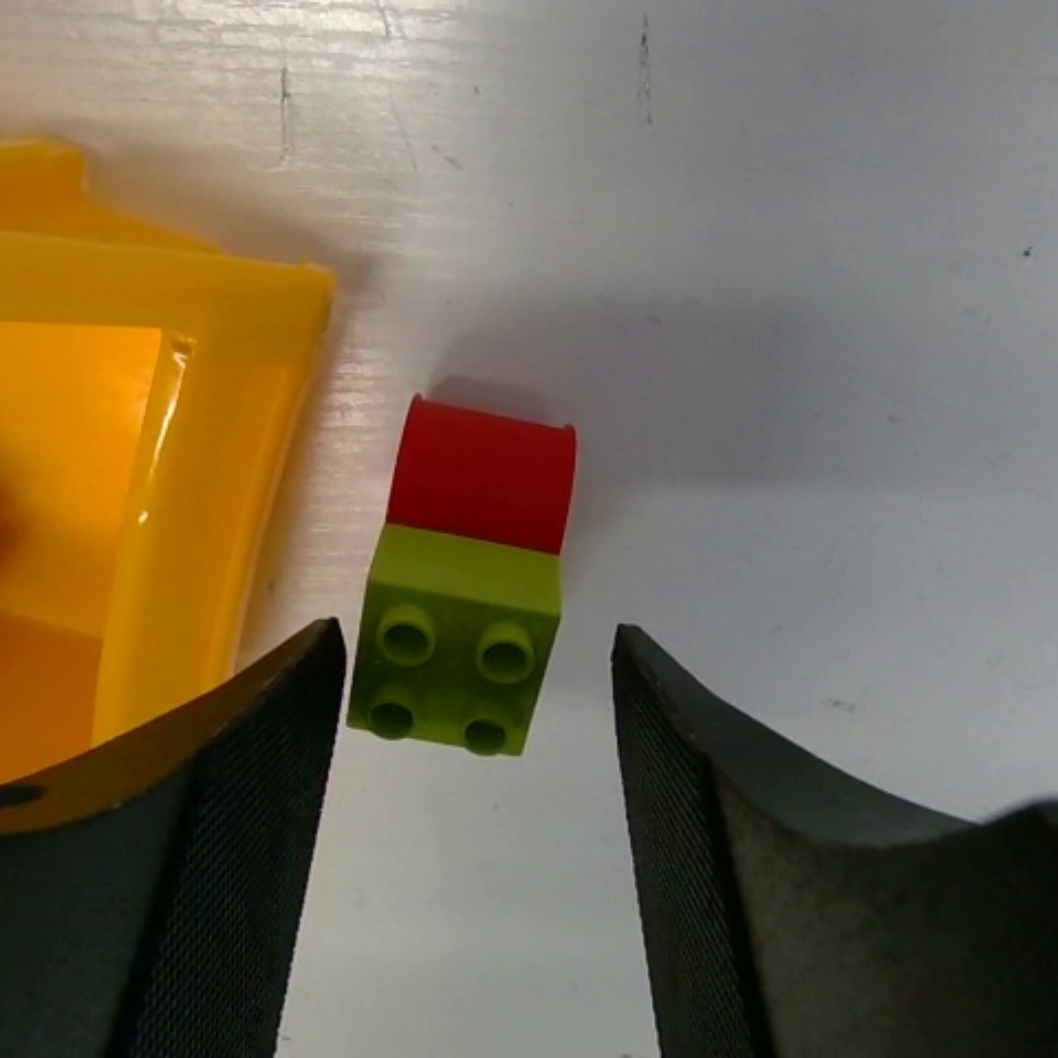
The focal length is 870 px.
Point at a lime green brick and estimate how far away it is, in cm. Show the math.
Pixel: (459, 622)
Edges: (437, 742), (474, 540)
Apparent span = sqrt((474 - 437)^2 + (742 - 540)^2) = 205 px
Real span: about 3.5 cm
Depth = focal length * real span / apparent span = 870 * 3.5 / 205 = 14.9 cm
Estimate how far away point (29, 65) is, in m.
0.15
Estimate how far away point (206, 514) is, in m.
0.15
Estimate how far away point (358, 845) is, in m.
0.24
